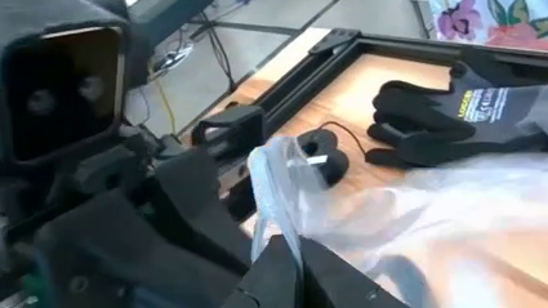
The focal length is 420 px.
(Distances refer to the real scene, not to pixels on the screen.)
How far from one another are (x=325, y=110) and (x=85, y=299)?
18.75 inches

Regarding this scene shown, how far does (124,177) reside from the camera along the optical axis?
0.14 metres

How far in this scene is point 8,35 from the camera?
10.8 centimetres

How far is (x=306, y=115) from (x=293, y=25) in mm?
2666

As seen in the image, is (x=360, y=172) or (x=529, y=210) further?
(x=360, y=172)

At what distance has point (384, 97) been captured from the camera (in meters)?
0.47

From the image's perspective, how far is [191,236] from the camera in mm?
131

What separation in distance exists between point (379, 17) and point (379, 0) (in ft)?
0.74

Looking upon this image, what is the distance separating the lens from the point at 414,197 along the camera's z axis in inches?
14.68

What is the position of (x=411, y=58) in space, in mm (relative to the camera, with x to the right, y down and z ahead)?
(174, -119, 545)

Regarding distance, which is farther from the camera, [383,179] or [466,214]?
[383,179]

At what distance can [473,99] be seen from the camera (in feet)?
1.34

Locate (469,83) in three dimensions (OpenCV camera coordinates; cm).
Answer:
(19.1, -6.8, 42.1)

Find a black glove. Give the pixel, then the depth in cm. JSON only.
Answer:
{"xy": [480, 114], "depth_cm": 39.8}

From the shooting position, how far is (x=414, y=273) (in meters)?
0.33

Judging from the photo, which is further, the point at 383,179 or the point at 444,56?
the point at 444,56

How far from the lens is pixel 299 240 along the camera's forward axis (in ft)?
0.33

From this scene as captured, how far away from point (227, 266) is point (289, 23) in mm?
3184
